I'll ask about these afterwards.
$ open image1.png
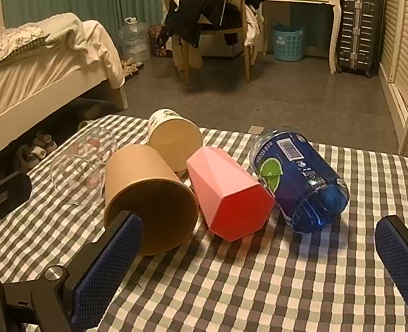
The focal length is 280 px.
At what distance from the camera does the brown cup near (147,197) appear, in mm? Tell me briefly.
318 millimetres from the camera.
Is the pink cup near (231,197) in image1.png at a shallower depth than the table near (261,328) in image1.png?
no
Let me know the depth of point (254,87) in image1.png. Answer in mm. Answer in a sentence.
That's 1900 millimetres.
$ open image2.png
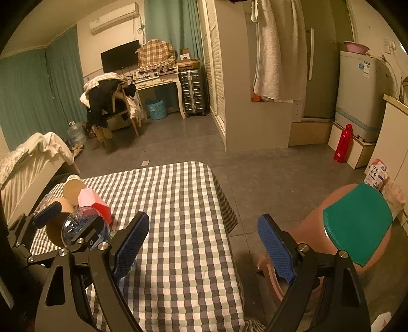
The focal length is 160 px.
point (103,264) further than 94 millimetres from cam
no
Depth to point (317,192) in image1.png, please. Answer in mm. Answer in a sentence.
Point (317,192) in image1.png sits about 238 millimetres away.
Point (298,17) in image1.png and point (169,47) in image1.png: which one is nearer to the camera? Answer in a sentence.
Point (298,17) in image1.png is closer.
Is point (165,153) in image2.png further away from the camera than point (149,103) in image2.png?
no
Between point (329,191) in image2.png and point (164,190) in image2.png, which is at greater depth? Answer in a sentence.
I think point (329,191) in image2.png.
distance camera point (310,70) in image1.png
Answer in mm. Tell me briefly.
Estimated at 2118 millimetres.
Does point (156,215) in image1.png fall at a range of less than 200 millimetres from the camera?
no
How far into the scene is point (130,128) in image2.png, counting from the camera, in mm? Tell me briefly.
2268 millimetres from the camera.
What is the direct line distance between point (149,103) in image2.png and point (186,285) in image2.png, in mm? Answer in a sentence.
I'd say 2603 millimetres.
